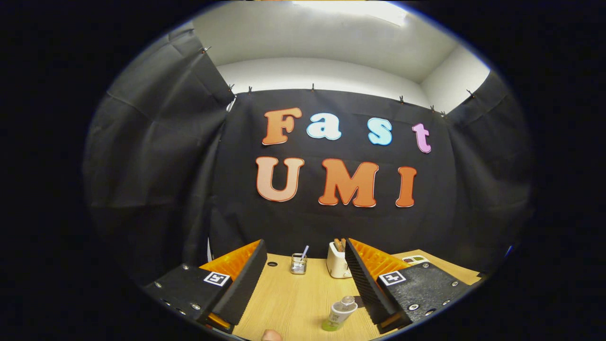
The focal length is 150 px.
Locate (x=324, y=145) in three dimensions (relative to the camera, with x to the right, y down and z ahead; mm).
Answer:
(107, -224, 953)

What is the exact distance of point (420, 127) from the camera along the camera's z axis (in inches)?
39.36

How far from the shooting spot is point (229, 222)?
0.848 m

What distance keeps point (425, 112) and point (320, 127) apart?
110.9 centimetres

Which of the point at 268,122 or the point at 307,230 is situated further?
the point at 268,122

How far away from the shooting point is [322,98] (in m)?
1.059

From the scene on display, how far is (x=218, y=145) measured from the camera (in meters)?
0.946

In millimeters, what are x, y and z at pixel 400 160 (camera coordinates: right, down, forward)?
(644, -127, 932)

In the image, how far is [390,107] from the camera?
1040 mm

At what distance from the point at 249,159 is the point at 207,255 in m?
0.793

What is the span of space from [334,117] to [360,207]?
70.9 centimetres

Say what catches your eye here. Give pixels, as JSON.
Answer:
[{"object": "small bottle", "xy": [341, 314]}]

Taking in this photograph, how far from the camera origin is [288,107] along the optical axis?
1.041 metres

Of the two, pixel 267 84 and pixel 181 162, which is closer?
pixel 181 162

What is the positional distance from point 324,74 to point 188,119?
1405 millimetres

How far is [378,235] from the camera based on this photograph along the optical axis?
2.740ft

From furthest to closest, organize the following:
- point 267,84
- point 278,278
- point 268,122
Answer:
point 267,84, point 268,122, point 278,278

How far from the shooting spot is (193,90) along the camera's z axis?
0.565 meters
